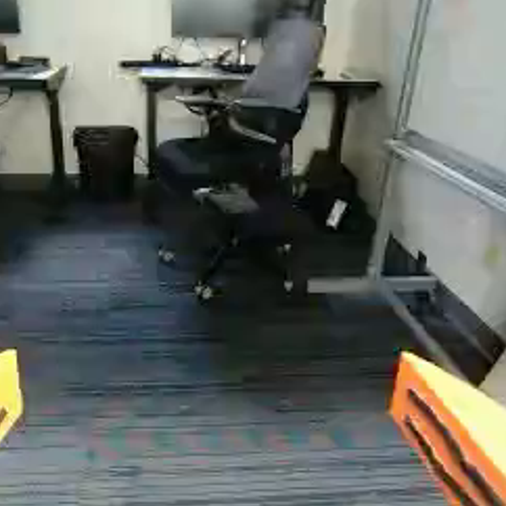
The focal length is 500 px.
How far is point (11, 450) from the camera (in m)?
1.330
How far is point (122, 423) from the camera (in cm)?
142.8
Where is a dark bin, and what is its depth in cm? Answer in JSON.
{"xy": [103, 147], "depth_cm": 286.0}
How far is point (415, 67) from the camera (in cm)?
164.3
